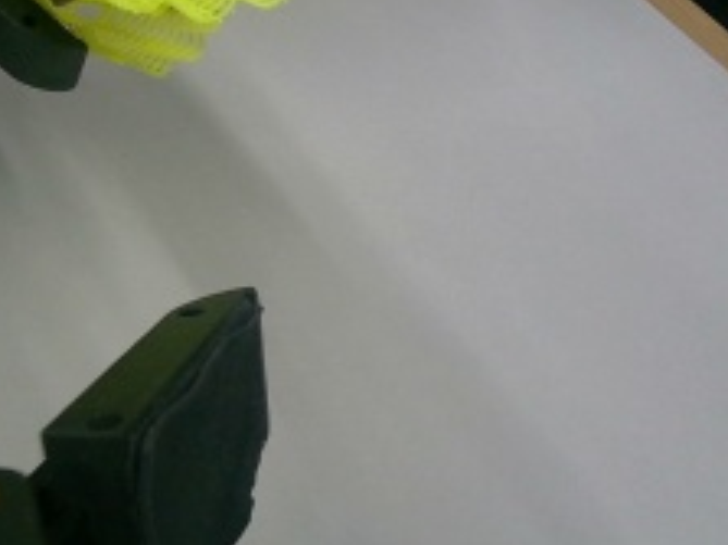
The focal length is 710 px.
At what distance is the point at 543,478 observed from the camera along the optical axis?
0.679 ft

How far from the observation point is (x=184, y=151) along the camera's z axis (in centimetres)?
25.6

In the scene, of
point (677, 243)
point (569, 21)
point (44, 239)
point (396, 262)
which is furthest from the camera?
point (569, 21)

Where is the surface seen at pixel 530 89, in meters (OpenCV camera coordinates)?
(0.081, -0.088, 0.336)

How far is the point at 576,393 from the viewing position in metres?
0.23

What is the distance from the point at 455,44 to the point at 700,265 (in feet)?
0.52

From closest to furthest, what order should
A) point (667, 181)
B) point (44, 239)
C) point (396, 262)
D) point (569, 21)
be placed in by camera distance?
point (44, 239), point (396, 262), point (667, 181), point (569, 21)

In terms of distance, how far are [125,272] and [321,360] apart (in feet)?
0.21

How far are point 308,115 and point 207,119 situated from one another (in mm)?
39

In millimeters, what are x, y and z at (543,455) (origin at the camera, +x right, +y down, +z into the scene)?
(55, 56, 212)

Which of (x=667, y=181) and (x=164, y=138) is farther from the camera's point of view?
(x=667, y=181)

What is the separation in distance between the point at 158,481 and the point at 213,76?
0.787 ft

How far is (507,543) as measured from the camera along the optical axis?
0.19m

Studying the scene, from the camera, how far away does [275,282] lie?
23.0 centimetres

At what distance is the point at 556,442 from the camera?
216mm

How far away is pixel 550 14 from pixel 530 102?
3.62 inches

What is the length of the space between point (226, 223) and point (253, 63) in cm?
8.7

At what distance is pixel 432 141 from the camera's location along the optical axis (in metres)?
0.29

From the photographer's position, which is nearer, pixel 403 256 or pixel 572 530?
pixel 572 530

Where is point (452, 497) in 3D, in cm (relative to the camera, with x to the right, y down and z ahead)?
(2.5, 6.3, 19.7)

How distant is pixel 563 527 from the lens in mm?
198

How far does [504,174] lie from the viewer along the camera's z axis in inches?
11.45

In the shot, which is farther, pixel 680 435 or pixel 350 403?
pixel 680 435
